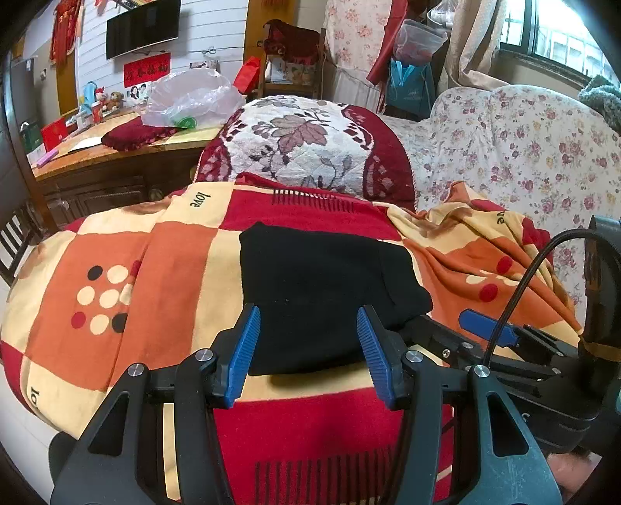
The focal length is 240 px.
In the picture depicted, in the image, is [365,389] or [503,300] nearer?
[365,389]

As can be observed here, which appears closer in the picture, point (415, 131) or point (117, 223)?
point (117, 223)

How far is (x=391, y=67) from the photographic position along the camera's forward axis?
0.723 metres

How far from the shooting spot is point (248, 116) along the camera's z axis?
54.5 centimetres

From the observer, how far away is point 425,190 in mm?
539

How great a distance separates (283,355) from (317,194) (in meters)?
0.353

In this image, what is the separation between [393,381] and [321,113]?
666mm

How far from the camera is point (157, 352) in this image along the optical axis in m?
0.196

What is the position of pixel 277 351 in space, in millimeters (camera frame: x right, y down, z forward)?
(-25, 82, 187)

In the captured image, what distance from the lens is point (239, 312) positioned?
0.262 m

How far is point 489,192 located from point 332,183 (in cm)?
36.8

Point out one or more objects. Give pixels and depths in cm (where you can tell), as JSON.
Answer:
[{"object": "black pants", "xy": [318, 280], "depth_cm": 22.5}, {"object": "floral sofa cover", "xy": [524, 148]}, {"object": "wooden desk", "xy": [117, 155], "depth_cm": 54.7}, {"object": "plastic bag", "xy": [190, 97], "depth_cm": 59.2}]

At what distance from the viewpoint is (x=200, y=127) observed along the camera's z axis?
652 millimetres

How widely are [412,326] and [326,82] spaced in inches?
62.59

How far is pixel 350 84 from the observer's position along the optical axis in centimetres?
118.8

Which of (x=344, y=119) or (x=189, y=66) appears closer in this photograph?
(x=344, y=119)

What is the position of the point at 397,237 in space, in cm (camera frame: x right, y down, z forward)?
(16.6, -2.9, 41.8)

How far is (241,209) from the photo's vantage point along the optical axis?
391 millimetres
